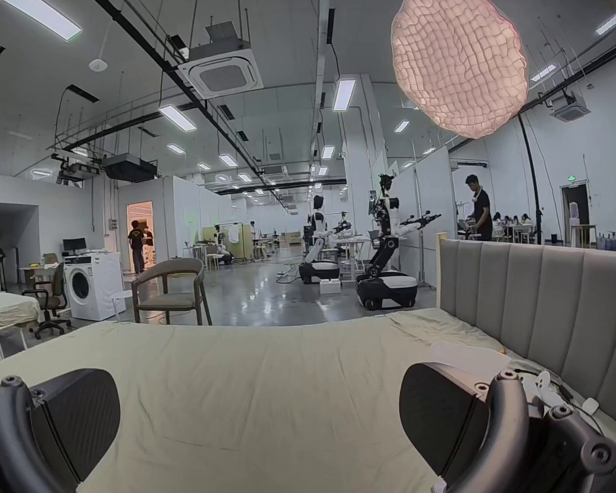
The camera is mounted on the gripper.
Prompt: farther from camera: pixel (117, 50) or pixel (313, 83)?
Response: pixel (313, 83)

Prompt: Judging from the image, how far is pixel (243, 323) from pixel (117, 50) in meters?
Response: about 5.97m

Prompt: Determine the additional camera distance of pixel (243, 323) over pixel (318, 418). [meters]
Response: about 2.10m

